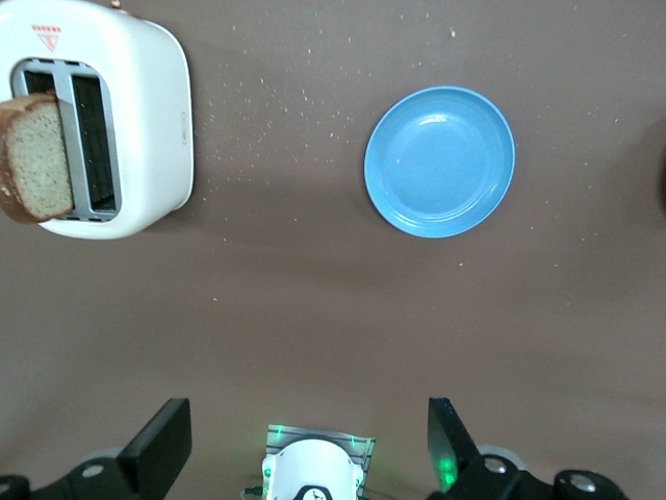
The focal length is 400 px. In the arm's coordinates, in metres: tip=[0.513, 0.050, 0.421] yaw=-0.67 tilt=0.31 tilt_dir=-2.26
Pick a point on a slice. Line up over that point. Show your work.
Slice: pixel (35, 184)
Spot straight below the gripper: (329, 179)
Offset right in the image ≈ -0.255 m
Offset up in the image ≈ 0.046 m
Image right, in the arm's axes = (cos(yaw), sin(yaw)) = (cos(-0.67), sin(-0.67)) = (0.784, -0.621)
Image up, in the arm's axes = (-sin(yaw), cos(yaw)) = (0.621, 0.784)
Move = offset right * image right + offset up * image up = -0.255 * (0.784, -0.621) + 0.046 * (0.621, 0.784) = (-0.171, 0.194) m
Target = tip + move = (0.513, 0.050) + (-0.171, 0.194) = (0.342, 0.244) m
Length of the move = sqrt((-0.171)^2 + 0.194^2) = 0.259 m
Already lined up (within 0.02 m)? 0.259 >= 0.02, so no
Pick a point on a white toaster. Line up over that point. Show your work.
White toaster: pixel (114, 67)
Spot straight below the gripper: (329, 179)
Offset right in the image ≈ -0.187 m
Offset up in the image ≈ 0.141 m
Image right, in the arm's axes = (cos(yaw), sin(yaw)) = (cos(-0.67), sin(-0.67)) = (0.784, -0.621)
Image up, in the arm's axes = (-sin(yaw), cos(yaw)) = (0.621, 0.784)
Move = offset right * image right + offset up * image up = -0.187 * (0.784, -0.621) + 0.141 * (0.621, 0.784) = (-0.059, 0.227) m
Target = tip + move = (0.513, 0.050) + (-0.059, 0.227) = (0.454, 0.277) m
Length of the move = sqrt((-0.059)^2 + 0.227^2) = 0.235 m
Already lined up (within 0.02 m)? 0.235 >= 0.02, so no
